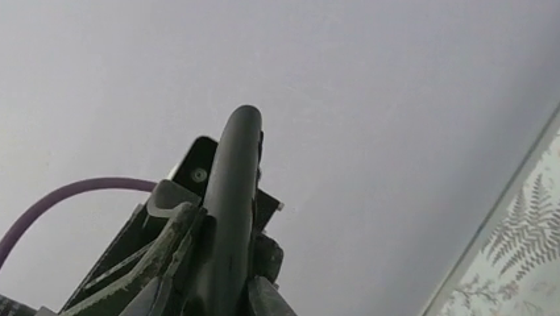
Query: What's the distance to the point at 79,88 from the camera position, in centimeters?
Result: 57.5
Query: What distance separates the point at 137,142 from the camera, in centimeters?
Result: 59.3
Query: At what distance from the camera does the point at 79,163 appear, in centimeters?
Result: 58.6
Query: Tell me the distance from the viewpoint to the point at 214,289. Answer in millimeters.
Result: 131
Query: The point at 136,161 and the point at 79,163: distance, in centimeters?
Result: 6.0
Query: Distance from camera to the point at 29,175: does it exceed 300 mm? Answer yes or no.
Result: Yes
